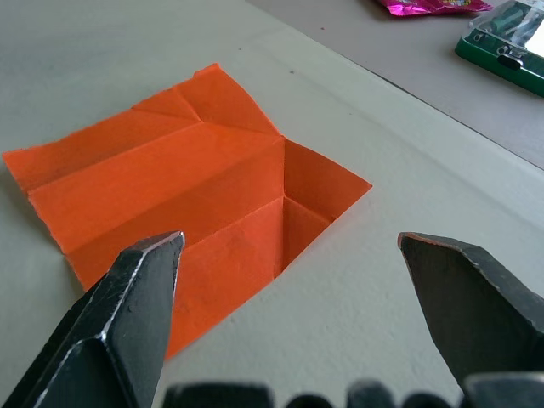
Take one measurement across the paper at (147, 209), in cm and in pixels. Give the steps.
True size ~ 13.6 cm
Edges: (73, 267), (266, 117)
Size in the image = sqrt((266 - 73)**2 + (267 - 117)**2) = 244 px
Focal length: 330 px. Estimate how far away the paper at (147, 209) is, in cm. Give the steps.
Distance from the camera = focal length * true size / size in the image = 330 * 13.6 / 244 = 18.4 cm
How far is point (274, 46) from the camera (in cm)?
26.6
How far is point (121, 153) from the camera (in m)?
0.186
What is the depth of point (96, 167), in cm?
17.9
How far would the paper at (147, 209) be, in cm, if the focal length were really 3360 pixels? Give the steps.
Distance from the camera = focal length * true size / size in the image = 3360 * 13.6 / 244 = 187.3 cm
